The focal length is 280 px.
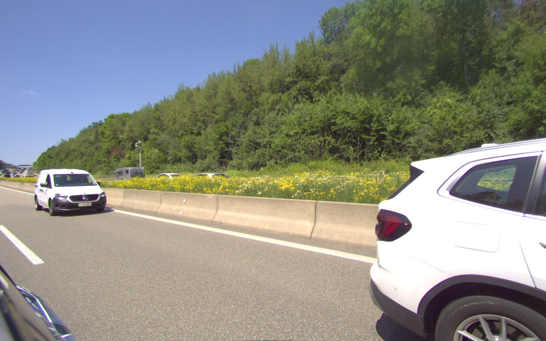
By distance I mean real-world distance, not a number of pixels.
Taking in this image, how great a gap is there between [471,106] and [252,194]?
90.0 feet

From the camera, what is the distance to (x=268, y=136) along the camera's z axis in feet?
138

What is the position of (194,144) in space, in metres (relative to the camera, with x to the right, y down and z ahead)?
(-16.00, -5.25, 61.21)

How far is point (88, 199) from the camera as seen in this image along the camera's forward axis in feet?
40.1

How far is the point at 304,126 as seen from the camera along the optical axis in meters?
36.9

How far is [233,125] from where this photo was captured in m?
52.6

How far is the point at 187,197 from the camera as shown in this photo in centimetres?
975

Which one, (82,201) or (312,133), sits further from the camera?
(312,133)

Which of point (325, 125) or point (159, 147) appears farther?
point (159, 147)

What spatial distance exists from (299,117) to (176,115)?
4322cm

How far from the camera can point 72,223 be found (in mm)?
9146

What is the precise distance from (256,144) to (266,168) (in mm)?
4866

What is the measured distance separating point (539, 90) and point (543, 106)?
1.30 m

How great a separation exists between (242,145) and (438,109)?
30.6 metres

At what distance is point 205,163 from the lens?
5168 centimetres

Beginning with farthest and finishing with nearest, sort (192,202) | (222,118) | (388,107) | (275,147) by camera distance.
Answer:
(222,118), (275,147), (388,107), (192,202)

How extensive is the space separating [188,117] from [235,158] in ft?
69.3

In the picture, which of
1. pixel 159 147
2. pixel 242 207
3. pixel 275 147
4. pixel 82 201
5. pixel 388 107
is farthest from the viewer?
pixel 159 147

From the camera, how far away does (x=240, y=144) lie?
50479 mm

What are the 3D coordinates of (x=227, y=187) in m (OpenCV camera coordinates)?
(-1.36, 0.57, 9.35)

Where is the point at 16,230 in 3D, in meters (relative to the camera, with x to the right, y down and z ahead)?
(-7.18, 1.69, 8.07)

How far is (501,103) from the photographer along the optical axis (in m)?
28.3

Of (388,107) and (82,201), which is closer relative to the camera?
(82,201)
